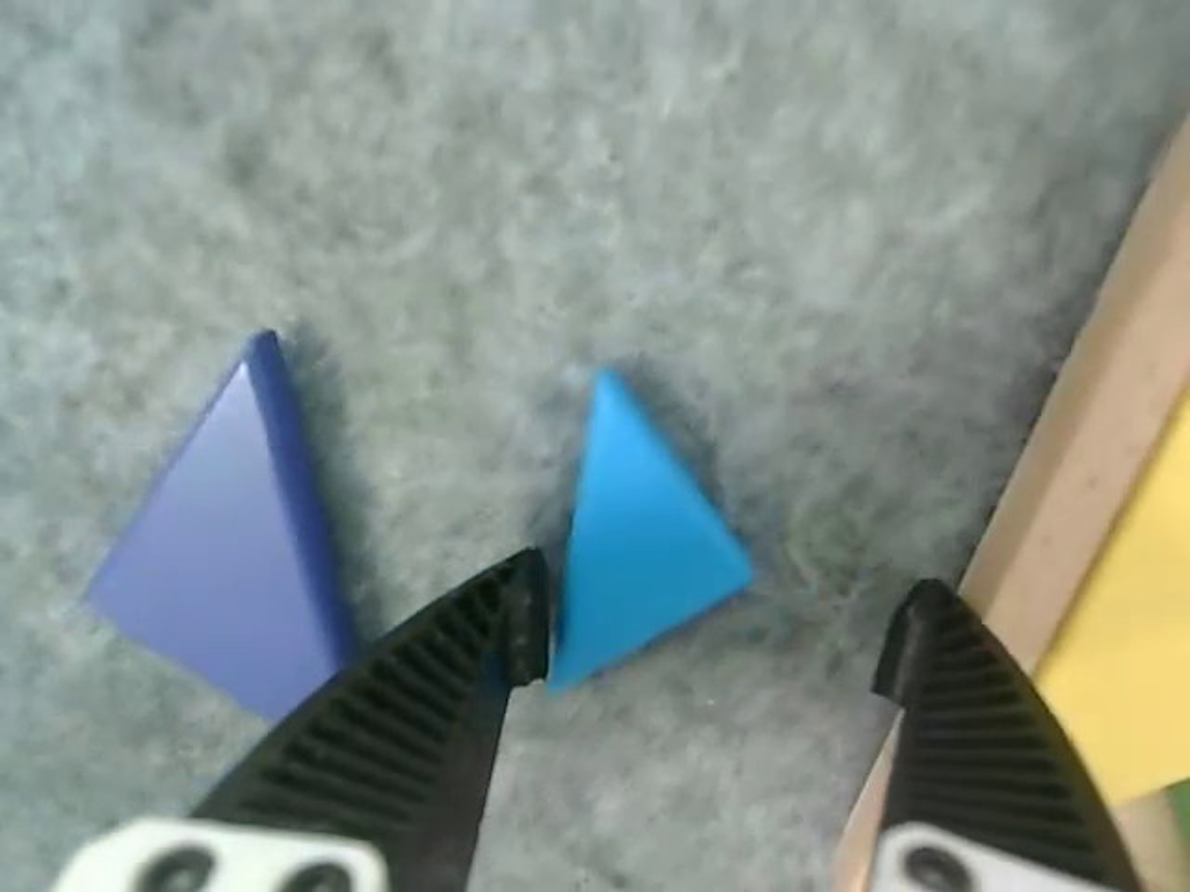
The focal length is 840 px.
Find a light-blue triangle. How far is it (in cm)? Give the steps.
Location: (655, 556)
Edge pixels: (570, 528), (744, 552)
Size in the image = sqrt((744 - 570)^2 + (552 - 528)^2) = 176 px
True size: about 2.7 cm
Distance from the camera = focal length * true size / size in the image = 840 * 2.7 / 176 = 12.9 cm
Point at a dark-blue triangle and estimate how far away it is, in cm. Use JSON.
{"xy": [216, 577], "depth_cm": 13.4}
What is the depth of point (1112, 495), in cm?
11.3
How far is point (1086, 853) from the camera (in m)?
0.08
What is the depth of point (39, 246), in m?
0.13
